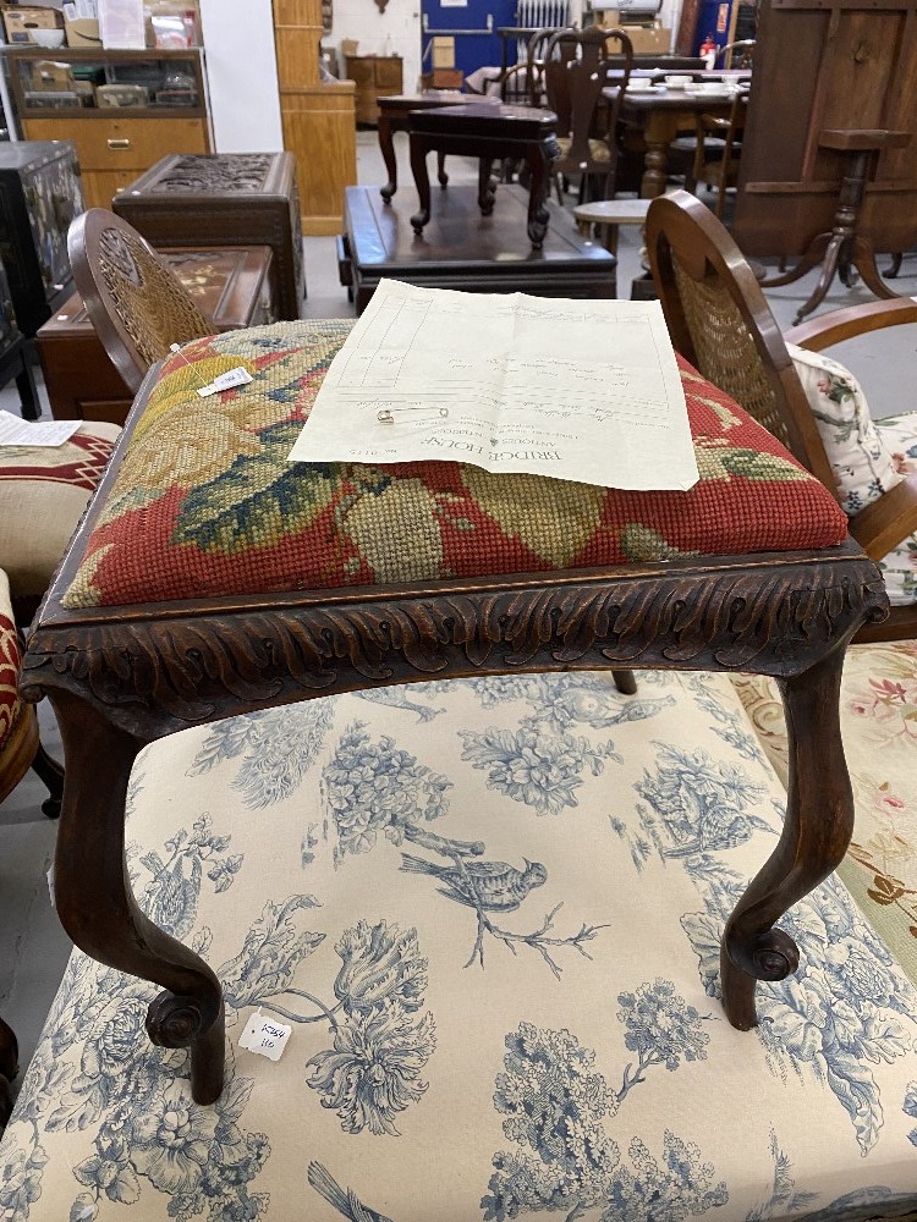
How long does the floral cushion at (407,511) measure from end to end? [mm]

Along its longest axis, the floral cushion at (407,511) measures 402 mm.

What is the longest dimension of the carved foliate molding at (449,639)? [mm]

Based on the photo, the length of the carved foliate molding at (449,639) is estimated at 471 mm.

Which is the far one, the caned chair back at (729,323) or the carved foliate molding at (449,639)?

Of the caned chair back at (729,323) and the carved foliate molding at (449,639), the one with the larger depth is the caned chair back.

For this image, determine the depth of the floral cushion at (407,511). [mm]

The camera sees the floral cushion at (407,511) at a depth of 713 mm.

